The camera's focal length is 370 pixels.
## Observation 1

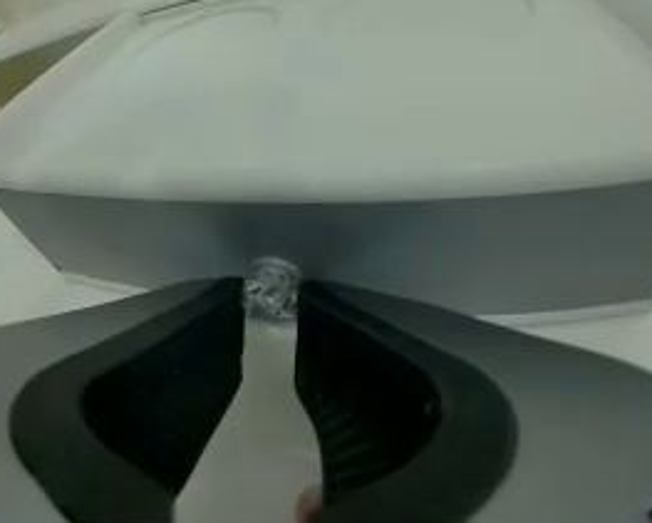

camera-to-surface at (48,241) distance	14 cm.
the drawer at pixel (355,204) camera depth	8 cm.
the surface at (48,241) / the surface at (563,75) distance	19 cm.
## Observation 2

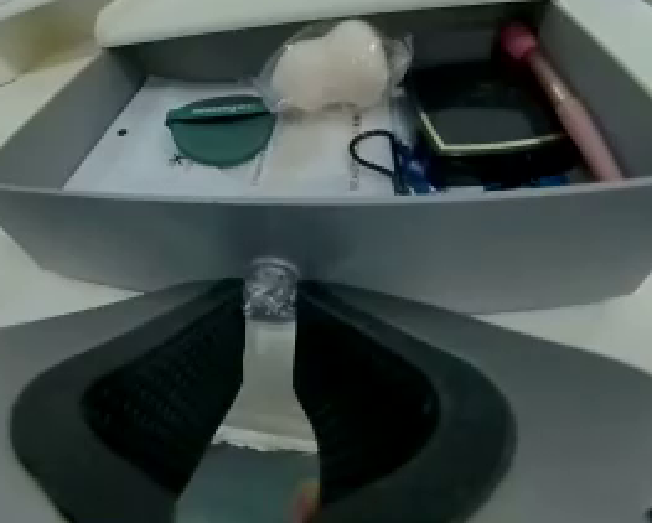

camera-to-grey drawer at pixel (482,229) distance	11 cm.
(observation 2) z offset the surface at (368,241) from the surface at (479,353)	3 cm.
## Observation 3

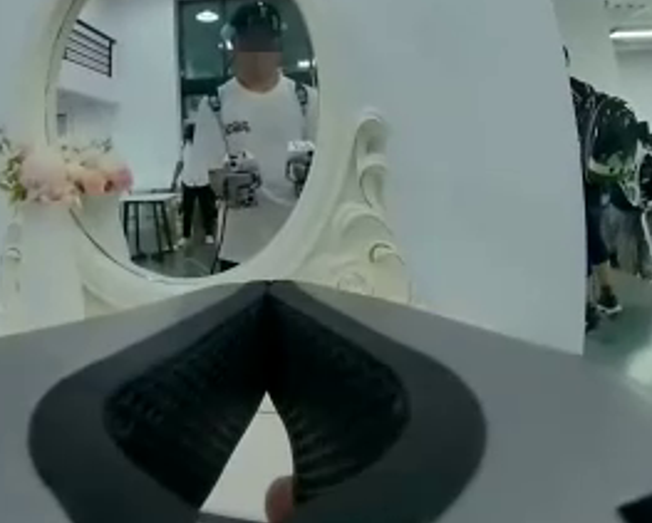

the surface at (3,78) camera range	46 cm.
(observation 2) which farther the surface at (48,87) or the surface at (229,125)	The surface at (48,87).
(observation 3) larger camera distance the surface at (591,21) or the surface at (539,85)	The surface at (591,21).
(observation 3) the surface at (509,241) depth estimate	57 cm.
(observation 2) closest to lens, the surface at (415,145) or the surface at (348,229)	The surface at (348,229).
